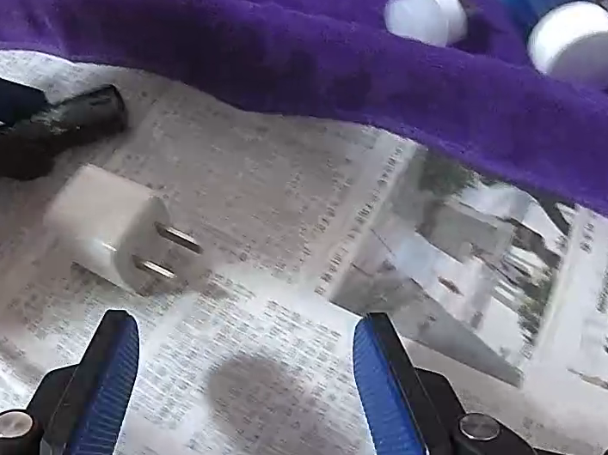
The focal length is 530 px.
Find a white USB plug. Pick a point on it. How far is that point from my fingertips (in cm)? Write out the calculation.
Where the fingertips would meet: pixel (251, 334), depth ≈ 12.9 cm
White USB plug: pixel (113, 227), depth ≈ 14.6 cm
Forward = object depth − fingertip depth = 14.6 − 12.9 = 1.7 cm
Right of the fingertips ≈ -3.9 cm
Down from the fingertips ≈ -2.6 cm
Total distance = √(forward² + right² + down²) = √(1.7² + (-3.9)² + (-2.6)²) = 5.0 cm
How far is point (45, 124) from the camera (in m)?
0.194
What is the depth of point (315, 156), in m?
0.178
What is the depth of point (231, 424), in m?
0.129
